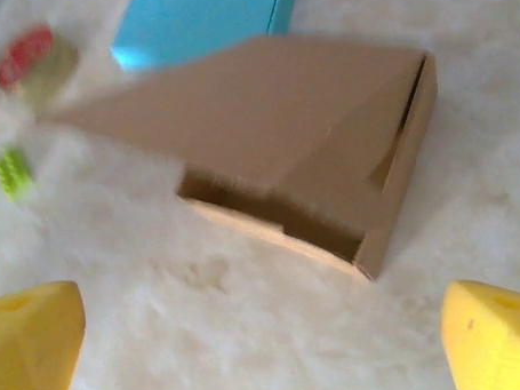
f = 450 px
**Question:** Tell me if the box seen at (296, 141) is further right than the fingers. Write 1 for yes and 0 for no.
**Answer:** 1

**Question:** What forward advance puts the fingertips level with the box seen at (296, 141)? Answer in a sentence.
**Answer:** Measured along the approach axis, the fingertips are short of the box seen at (296, 141) by 0.113 meters.

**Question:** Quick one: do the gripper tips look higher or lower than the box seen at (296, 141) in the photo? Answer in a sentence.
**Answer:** In the photo, the gripper tips appear lower than the box seen at (296, 141).

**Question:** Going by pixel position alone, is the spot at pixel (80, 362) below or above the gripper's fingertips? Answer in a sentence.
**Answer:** In the picture, the spot at pixel (80, 362) is below the gripper's fingertips.

